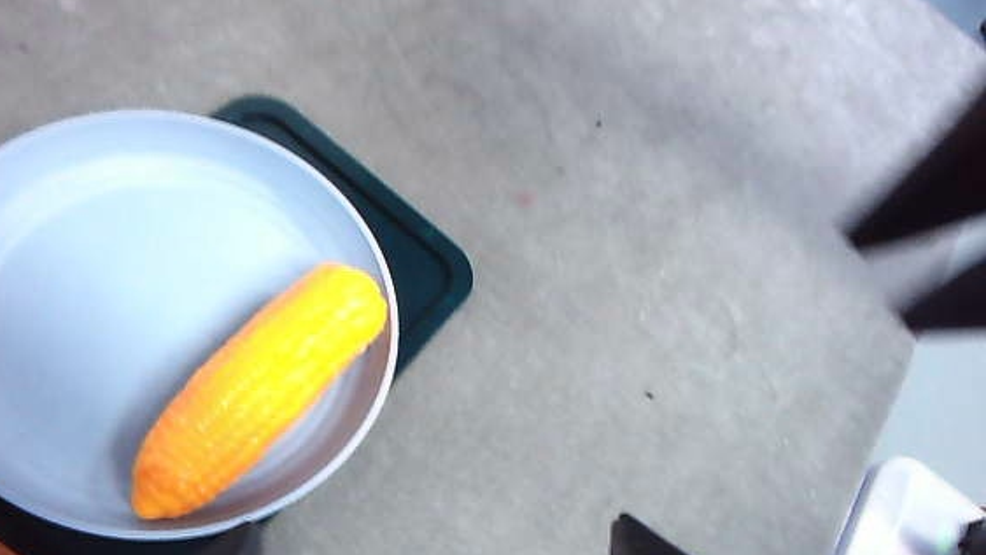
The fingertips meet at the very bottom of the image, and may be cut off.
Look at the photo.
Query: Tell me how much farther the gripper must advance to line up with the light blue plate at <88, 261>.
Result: 254 millimetres
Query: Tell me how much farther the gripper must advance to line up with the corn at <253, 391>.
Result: 195 millimetres
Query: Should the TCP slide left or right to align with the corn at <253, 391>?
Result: left
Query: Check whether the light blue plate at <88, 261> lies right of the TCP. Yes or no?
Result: no
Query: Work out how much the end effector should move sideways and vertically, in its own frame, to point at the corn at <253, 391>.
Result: left 77 millimetres, down 60 millimetres
